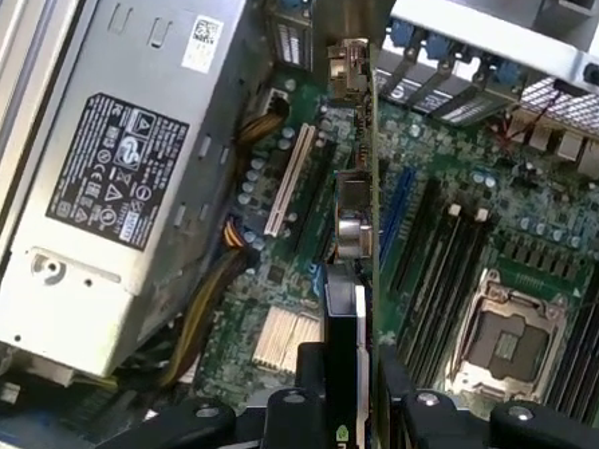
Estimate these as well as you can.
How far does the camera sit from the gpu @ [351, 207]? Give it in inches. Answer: Around 6.6 inches.
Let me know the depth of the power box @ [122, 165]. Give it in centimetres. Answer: Estimated at 25.2 centimetres.
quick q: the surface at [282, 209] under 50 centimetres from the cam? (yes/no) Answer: Yes
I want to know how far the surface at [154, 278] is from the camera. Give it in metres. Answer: It's about 0.274 metres away.
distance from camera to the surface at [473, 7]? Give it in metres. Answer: It's roughly 0.405 metres from the lens.
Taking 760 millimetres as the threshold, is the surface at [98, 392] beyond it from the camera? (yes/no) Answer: No
